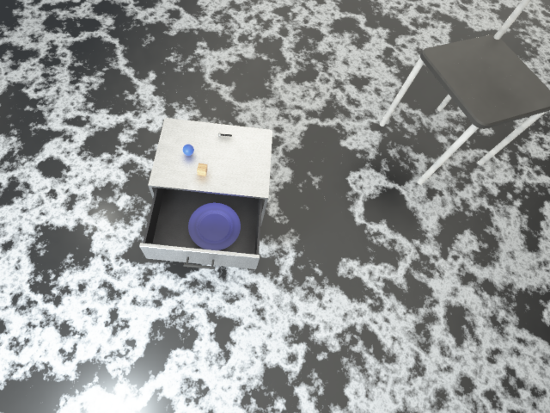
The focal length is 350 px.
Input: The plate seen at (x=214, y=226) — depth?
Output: 1.34 m.
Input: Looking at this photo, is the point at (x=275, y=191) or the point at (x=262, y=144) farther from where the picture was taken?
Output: The point at (x=275, y=191).
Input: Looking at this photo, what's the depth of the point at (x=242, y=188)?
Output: 1.28 m.
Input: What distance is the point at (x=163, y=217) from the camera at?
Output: 1.34 m.
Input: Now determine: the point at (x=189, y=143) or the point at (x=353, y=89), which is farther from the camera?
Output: The point at (x=353, y=89).
